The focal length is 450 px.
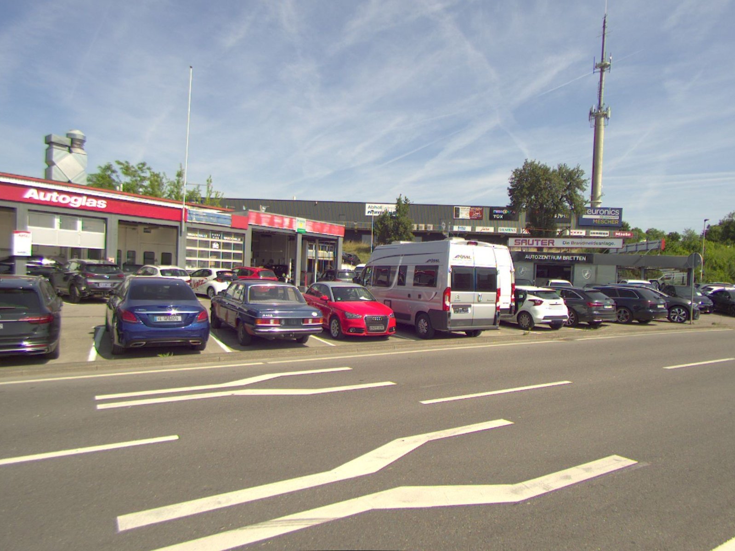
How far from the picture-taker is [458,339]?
11.6 m

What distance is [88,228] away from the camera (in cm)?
2163

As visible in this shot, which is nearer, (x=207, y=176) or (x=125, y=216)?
(x=125, y=216)

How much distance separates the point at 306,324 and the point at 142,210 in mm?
17365

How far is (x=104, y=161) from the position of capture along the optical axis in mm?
41001

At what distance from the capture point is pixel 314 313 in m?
10.3

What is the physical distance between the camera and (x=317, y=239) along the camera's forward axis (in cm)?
3821

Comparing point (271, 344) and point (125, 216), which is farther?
point (125, 216)

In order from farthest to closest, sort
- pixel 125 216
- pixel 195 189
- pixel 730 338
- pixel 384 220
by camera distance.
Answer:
pixel 384 220
pixel 195 189
pixel 125 216
pixel 730 338

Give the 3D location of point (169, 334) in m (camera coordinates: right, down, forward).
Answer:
(-3.74, 1.08, 8.45)

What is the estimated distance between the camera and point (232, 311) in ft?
35.3

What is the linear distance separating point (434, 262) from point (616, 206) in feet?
257

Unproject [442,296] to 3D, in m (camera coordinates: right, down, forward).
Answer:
(1.96, 0.54, 12.01)

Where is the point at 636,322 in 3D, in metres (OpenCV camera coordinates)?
(10.08, 1.70, 17.20)

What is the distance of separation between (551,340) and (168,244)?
26.5 metres

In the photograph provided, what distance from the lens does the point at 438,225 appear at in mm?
80133

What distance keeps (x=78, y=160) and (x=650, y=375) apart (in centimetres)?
3667

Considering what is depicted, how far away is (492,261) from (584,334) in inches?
145

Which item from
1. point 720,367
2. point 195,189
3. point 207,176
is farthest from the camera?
point 207,176

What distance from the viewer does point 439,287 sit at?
1201 cm

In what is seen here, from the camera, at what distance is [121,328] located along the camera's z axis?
8.11 m

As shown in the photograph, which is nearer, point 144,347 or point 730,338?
point 144,347

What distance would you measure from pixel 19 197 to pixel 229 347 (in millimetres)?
16499
